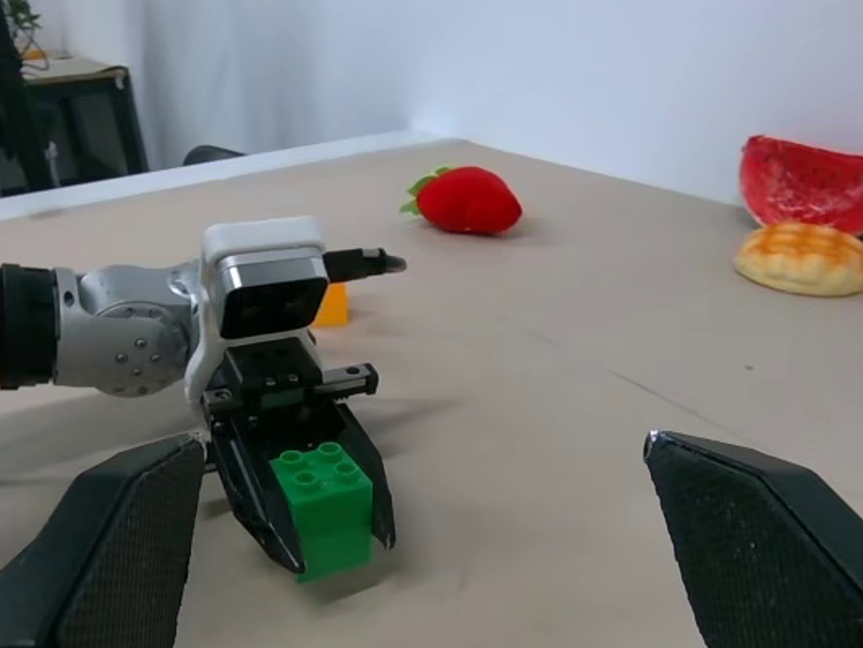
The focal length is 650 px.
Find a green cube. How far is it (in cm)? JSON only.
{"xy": [327, 490], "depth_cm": 23.3}
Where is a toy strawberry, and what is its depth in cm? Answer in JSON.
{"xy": [463, 200], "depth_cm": 58.2}
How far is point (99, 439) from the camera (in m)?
0.347
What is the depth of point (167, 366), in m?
0.312
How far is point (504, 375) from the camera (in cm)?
39.1
